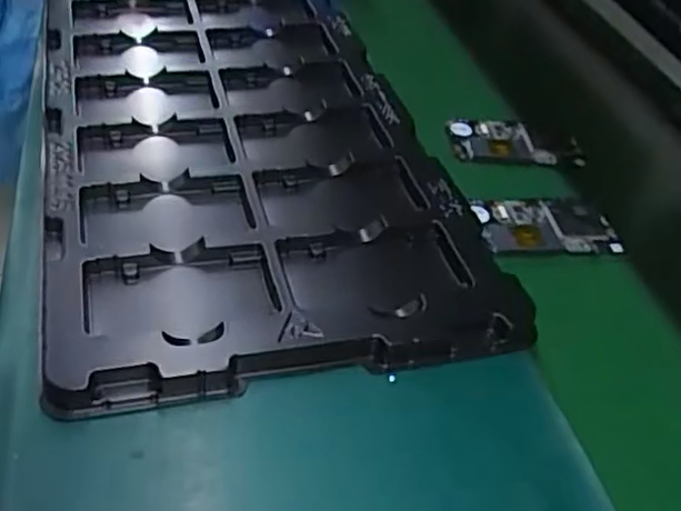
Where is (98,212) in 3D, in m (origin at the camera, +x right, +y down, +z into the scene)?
(-0.198, -0.035, 0.554)

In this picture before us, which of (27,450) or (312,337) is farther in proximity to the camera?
(312,337)

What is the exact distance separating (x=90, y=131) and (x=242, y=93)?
169 millimetres

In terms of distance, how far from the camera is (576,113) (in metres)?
1.04

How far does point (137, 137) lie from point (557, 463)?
0.42 m

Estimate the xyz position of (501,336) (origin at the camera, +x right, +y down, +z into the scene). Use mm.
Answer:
(108, 54, 503)

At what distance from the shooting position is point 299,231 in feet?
1.76

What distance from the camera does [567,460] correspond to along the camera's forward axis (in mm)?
449

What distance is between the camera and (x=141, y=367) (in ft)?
1.43

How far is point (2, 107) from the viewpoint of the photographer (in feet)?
3.58

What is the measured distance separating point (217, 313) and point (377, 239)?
15.0 centimetres

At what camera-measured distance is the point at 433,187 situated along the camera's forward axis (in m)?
0.59

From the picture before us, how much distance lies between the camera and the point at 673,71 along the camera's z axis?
746 millimetres

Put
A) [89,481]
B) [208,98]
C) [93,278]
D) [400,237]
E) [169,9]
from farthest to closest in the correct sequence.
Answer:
[169,9]
[208,98]
[400,237]
[93,278]
[89,481]

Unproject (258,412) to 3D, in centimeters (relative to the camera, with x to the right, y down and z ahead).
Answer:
(-5.3, 10.0, 45.1)

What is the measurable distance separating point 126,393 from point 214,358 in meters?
0.06

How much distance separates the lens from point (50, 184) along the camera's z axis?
1.765 ft

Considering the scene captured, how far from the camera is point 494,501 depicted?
432 mm

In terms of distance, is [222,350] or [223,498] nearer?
[223,498]

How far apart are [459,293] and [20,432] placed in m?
0.30

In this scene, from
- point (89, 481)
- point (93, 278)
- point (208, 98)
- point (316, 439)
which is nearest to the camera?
point (89, 481)

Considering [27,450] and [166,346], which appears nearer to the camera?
[27,450]

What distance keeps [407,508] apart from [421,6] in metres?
0.55
